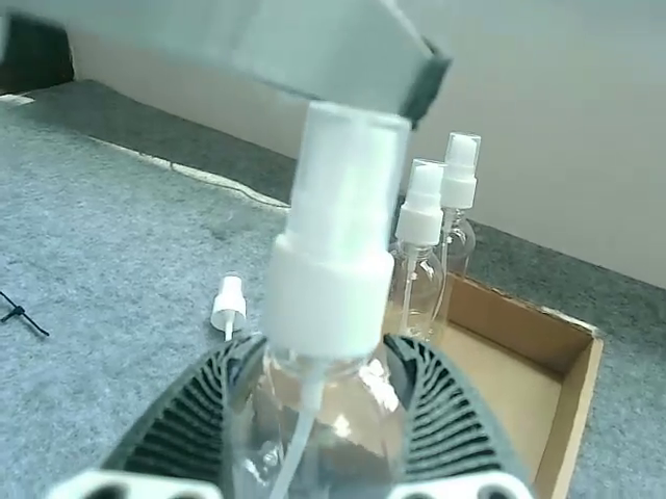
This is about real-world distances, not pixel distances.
Distance (pixel x=95, y=48, pixel x=216, y=327): 52.4 centimetres.
Distance (pixel x=330, y=162, pixel x=156, y=473): 5.9 centimetres.
Distance (pixel x=20, y=298, pixel x=379, y=165): 33.3 centimetres.
pixel x=20, y=298 distance to camera: 32.3 centimetres.
